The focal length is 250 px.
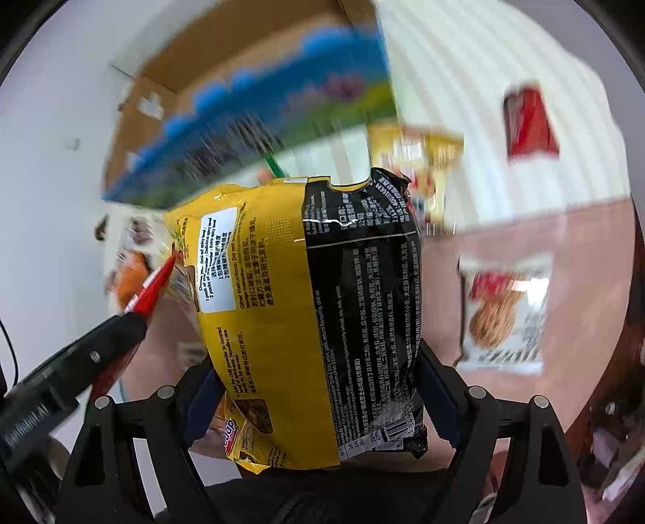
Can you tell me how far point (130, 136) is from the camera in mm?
248

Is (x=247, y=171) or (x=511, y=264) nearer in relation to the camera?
(x=511, y=264)

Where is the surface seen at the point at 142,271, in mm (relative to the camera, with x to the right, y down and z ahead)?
(-270, -2, 304)

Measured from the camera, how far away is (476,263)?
0.554 feet

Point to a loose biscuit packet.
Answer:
(504,315)

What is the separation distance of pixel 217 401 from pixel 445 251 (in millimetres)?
182

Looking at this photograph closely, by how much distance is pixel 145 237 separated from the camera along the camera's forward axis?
30.3cm

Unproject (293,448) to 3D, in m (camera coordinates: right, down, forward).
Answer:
(-0.013, 0.079, 0.091)

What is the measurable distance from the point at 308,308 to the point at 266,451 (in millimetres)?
75

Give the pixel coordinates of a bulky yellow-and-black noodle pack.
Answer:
(306, 315)

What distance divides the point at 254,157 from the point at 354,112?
0.366 feet

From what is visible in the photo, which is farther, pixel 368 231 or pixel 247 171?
pixel 247 171

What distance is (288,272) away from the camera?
0.263 feet

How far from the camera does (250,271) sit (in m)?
0.080

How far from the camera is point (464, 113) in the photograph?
0.167 m

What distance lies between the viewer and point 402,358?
8.9 centimetres

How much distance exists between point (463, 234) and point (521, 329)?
0.304 feet

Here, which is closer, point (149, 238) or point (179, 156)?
point (179, 156)

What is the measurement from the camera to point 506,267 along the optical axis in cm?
15.8
